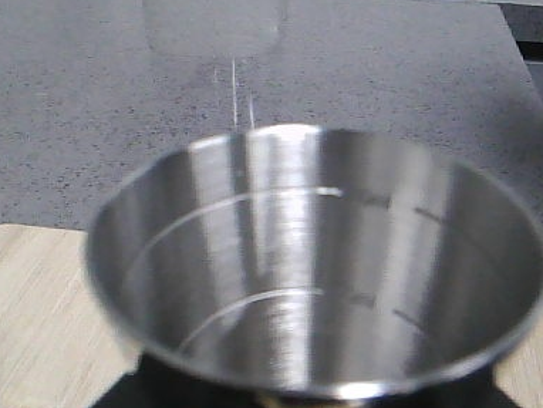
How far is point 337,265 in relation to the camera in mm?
135

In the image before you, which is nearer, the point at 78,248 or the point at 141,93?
the point at 78,248

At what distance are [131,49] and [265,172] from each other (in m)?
0.48

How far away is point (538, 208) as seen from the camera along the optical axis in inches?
15.05

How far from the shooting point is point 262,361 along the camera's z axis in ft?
0.45

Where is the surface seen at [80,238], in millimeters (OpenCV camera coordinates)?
(-87, 15, 327)

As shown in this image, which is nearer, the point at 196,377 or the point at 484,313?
the point at 196,377

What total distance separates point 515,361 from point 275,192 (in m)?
0.17

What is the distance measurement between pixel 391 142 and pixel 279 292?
1.45 inches

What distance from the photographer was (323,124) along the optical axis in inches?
18.37

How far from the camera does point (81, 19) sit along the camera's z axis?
2.088 feet

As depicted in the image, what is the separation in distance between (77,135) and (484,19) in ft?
1.34

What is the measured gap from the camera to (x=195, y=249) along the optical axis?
12.6cm

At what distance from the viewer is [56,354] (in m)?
0.27

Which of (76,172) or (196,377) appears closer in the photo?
(196,377)

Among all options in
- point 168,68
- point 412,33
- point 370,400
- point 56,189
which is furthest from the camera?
point 412,33

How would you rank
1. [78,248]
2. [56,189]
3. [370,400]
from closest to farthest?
[370,400] < [78,248] < [56,189]

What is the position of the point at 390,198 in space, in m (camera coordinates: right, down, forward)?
(0.022, -0.001, 0.127)

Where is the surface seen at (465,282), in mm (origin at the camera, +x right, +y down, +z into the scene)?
(33, 13, 118)

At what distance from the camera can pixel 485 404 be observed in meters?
0.08

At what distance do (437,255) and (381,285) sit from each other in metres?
0.01

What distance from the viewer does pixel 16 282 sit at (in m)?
0.30
